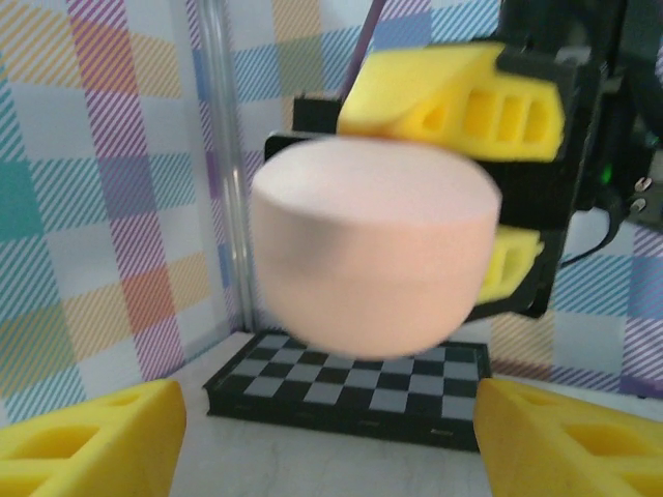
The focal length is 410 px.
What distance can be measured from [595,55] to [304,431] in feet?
1.51

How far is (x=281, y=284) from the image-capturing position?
59mm

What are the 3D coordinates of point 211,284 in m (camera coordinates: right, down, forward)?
(-0.216, 0.065, 0.772)

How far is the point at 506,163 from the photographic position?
14.1cm

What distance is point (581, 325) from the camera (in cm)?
58.7

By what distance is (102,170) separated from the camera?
561 mm

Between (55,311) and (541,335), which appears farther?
(541,335)

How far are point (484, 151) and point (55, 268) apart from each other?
56.1 centimetres

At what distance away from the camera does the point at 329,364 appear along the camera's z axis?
559mm

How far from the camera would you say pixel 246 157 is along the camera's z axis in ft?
2.54

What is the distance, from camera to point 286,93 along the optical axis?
708mm

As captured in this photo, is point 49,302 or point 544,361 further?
point 544,361

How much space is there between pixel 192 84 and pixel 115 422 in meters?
0.74

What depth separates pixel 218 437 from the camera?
489mm

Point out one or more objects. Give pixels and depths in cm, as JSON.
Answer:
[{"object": "case", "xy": [373, 259], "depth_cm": 5.3}]

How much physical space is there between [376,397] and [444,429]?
8.3 cm

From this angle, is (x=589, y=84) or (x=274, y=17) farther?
(x=274, y=17)

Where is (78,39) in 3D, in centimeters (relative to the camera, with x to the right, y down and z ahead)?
(-32.1, -27.3, 52.3)
